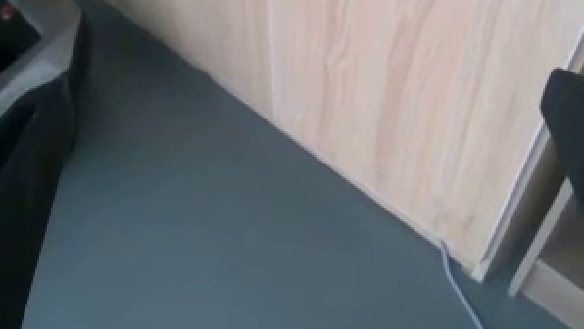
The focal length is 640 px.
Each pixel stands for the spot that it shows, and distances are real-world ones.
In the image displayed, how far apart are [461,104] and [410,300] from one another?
37.1 centimetres

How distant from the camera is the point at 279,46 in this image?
3.316 ft

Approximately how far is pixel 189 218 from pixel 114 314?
20.3cm

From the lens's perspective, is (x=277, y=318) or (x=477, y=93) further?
(x=277, y=318)

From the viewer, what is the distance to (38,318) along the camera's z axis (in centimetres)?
105.3

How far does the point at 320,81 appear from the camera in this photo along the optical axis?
99.7 centimetres

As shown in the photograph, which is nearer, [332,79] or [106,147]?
[332,79]

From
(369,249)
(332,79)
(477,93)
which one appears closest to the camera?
(477,93)

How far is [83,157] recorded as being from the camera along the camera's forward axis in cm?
121.2

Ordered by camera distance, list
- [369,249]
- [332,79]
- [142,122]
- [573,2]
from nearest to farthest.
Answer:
[573,2] → [332,79] → [369,249] → [142,122]

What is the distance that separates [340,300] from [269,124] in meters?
0.363

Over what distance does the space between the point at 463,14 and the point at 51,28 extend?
73.4cm

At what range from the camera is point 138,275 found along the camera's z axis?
1087mm

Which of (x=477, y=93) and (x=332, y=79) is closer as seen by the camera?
(x=477, y=93)

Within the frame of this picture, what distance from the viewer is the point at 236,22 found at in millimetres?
1056

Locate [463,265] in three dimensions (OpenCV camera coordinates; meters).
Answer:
(0.276, 0.162, 1.072)

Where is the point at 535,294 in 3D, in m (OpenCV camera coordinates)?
(0.381, 0.203, 1.050)

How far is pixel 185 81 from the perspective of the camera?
50.96 inches

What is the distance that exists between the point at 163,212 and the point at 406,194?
1.393 ft

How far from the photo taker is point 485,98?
0.791m

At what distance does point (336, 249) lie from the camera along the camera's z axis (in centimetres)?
109.8

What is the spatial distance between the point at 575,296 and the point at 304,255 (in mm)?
410

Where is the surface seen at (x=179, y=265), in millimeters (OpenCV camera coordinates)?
(-190, 172, 1094)
